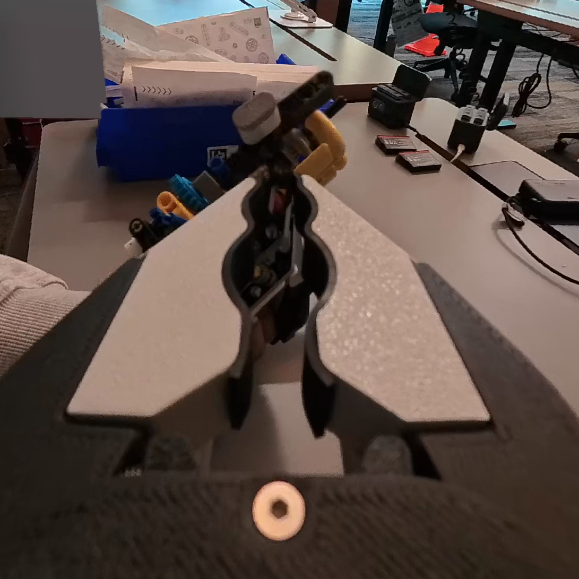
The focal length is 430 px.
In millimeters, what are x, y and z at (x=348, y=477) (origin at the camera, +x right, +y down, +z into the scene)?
(7, 22, 58)

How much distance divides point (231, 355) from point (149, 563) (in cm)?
3.1

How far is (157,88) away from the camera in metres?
0.450

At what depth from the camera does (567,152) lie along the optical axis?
2.379 meters

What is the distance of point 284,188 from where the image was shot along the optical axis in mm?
141

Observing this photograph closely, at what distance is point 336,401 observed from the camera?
0.075 meters

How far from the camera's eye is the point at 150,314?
82 millimetres

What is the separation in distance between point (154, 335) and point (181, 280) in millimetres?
15

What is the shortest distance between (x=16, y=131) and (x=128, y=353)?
81.4 cm

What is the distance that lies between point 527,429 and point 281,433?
268mm

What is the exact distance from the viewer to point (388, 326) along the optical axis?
0.266 ft

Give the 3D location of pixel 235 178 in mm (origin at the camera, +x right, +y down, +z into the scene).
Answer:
(-20, -42, 152)

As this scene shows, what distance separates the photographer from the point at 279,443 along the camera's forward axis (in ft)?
1.041

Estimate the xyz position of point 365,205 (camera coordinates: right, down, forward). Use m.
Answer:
(0.096, -0.113, 0.537)

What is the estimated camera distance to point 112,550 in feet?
0.171

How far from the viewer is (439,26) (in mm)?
2643

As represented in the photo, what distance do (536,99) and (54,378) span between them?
12.525 ft
